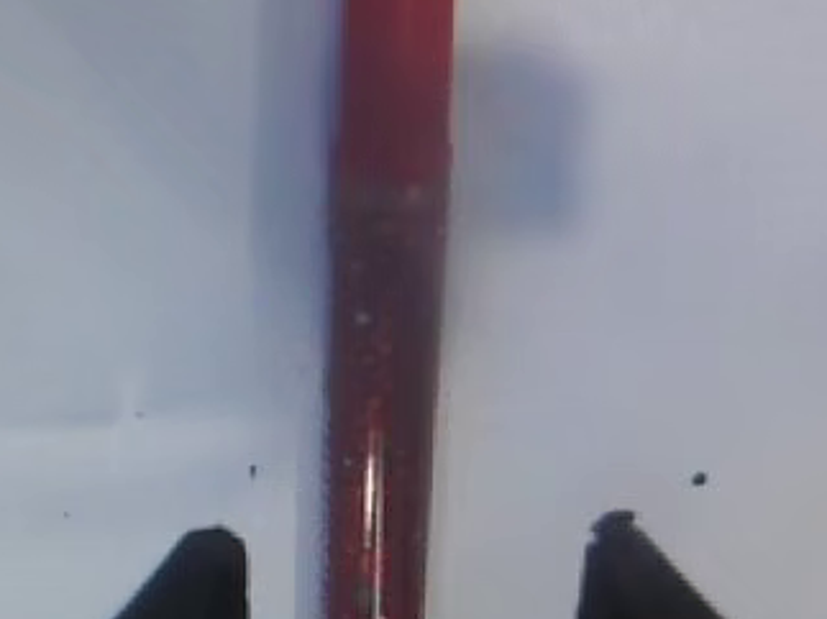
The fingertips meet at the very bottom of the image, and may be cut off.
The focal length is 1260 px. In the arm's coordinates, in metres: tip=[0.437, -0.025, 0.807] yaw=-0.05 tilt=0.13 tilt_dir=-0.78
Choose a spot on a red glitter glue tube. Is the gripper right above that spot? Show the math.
Red glitter glue tube: pixel (382, 328)
Going straight down, the gripper lands at: (387, 434)
Error right in the image ~ 0.000 m
Error up in the image ~ 0.014 m
Image right, in the arm's axes = (cos(yaw), sin(yaw)) = (cos(-0.05), sin(-0.05)) = (0.999, -0.050)
Image up, in the arm's axes = (-sin(yaw), cos(yaw)) = (0.050, 0.999)
Move = error right * image right + error up * image up = 0.000 * (0.999, -0.050) + 0.014 * (0.050, 0.999) = (0.001, 0.014) m
New position = tip + move = (0.437, -0.025) + (0.001, 0.014) = (0.438, -0.011) m
Length of the move = sqrt(0.001**2 + 0.014**2) = 0.014 m
Lined up (within 0.02 m)? 0.014 < 0.02, so yes
